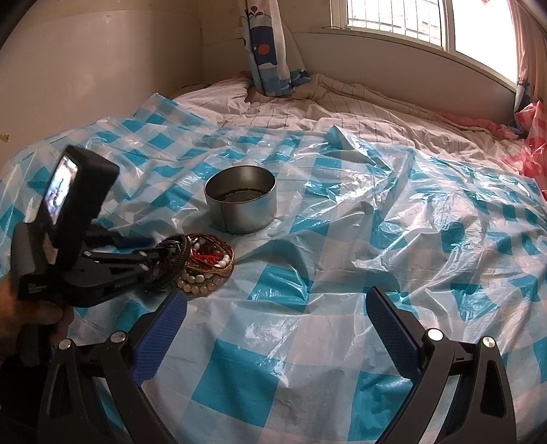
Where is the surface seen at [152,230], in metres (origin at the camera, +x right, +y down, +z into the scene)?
(-0.171, 0.011, 0.280)

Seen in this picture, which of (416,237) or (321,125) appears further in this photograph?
(321,125)

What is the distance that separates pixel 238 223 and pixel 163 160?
0.33 metres

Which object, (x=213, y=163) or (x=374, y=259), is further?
(x=213, y=163)

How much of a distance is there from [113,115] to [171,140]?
437 millimetres

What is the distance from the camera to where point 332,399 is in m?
0.11

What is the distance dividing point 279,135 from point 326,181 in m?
0.29

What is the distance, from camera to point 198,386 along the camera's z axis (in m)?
0.12

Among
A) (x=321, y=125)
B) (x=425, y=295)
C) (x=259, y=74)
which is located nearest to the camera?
(x=425, y=295)

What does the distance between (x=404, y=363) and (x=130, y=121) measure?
70.8 centimetres

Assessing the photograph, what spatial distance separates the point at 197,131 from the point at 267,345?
637 mm

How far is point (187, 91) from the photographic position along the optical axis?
33.79 inches

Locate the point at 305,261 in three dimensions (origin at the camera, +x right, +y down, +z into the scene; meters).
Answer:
(0.035, 0.043, 0.234)

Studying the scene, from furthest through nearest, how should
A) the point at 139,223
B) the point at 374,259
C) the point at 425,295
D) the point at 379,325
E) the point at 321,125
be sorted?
the point at 321,125 → the point at 139,223 → the point at 374,259 → the point at 425,295 → the point at 379,325

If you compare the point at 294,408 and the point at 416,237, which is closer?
the point at 294,408

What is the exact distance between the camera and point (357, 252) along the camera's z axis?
22.9 centimetres

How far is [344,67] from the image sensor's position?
0.86 m

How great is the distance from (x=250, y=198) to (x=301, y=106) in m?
0.71

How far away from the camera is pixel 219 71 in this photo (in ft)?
3.45

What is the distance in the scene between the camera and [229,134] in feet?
1.95

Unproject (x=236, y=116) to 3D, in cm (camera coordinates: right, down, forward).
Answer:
(-13.6, -39.1, 74.0)

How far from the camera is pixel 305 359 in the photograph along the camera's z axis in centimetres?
13.7

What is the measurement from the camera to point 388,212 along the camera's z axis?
28.3cm
